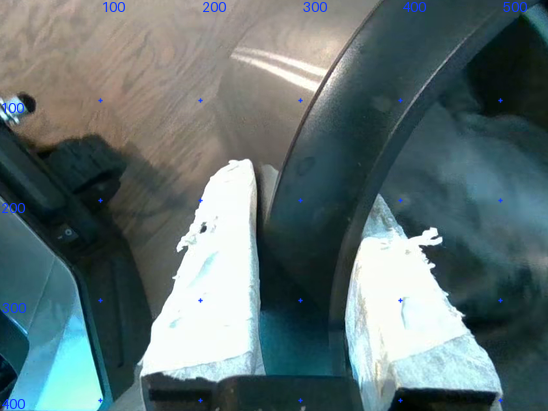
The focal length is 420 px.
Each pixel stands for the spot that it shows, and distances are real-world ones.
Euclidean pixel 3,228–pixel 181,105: 27.6cm
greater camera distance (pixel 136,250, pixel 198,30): pixel 136,250
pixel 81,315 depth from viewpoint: 38.9cm
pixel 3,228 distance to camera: 37.5cm
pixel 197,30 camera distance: 54.2cm
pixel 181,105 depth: 56.7cm
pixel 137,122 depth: 58.1cm
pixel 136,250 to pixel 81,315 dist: 24.3cm
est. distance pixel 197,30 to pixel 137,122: 15.0cm
